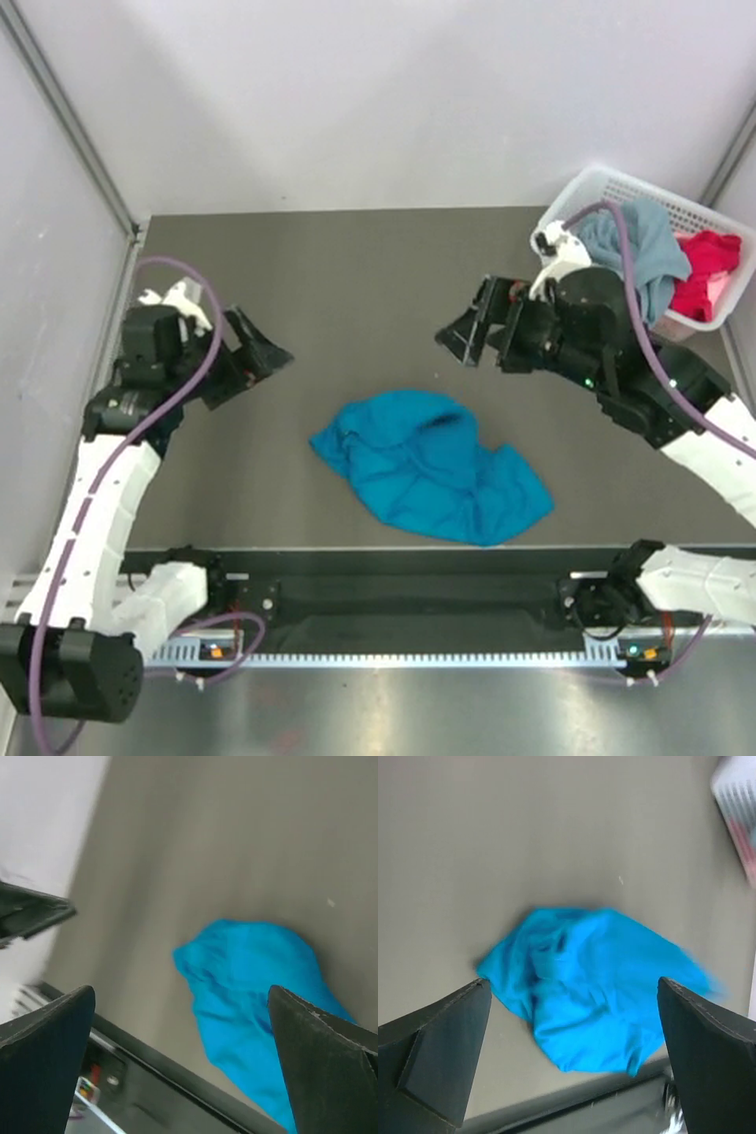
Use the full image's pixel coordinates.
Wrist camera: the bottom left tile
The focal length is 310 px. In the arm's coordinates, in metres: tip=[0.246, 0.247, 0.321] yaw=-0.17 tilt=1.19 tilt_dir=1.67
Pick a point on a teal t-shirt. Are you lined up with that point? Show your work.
Teal t-shirt: at (259, 984)
Spot straight below the gripper: (313, 1010)
Error right in the image ≈ -0.053 m
Error up in the image ≈ 0.032 m
Image right, in the arm's axes = (cos(yaw), sin(yaw)) = (cos(-0.17), sin(-0.17)) = (0.986, -0.169)
Image up, in the arm's axes = (-sin(yaw), cos(yaw)) = (0.169, 0.986)
Move = error right × image right + error up × image up = -0.053 × (0.986, -0.169) + 0.032 × (0.169, 0.986) = (-0.047, 0.041) m
Target = tip + move = (0.246, 0.247) + (-0.047, 0.041) = (0.199, 0.288) m
Length of the move = √((-0.047)² + 0.041²) = 0.062 m
Lined up (within 0.02 m)? 0.062 ≥ 0.02, so no
